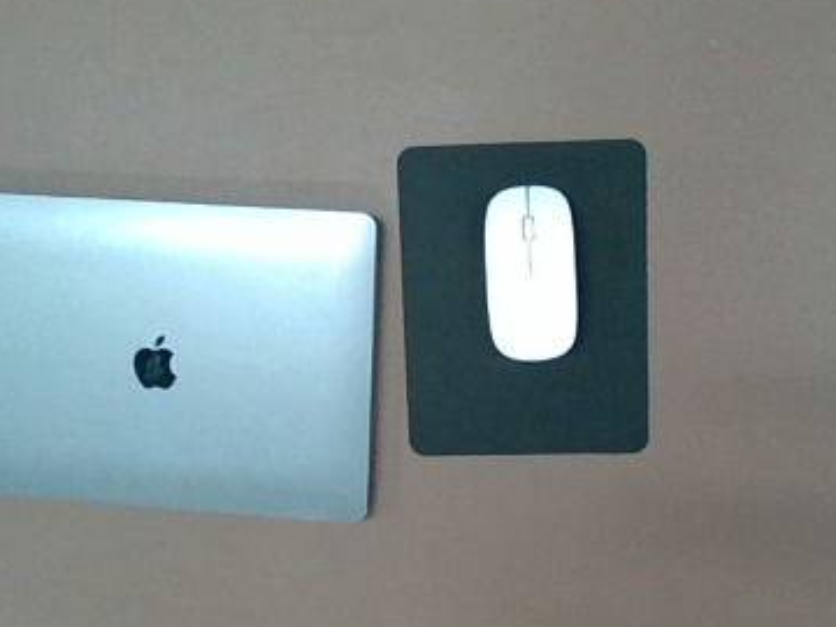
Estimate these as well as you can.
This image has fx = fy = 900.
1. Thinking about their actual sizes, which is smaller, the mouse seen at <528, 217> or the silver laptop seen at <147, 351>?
the mouse
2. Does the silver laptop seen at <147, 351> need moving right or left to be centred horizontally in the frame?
right
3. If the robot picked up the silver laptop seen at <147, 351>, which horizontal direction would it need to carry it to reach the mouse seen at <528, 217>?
right
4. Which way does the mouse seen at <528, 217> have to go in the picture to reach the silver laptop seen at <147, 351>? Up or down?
down
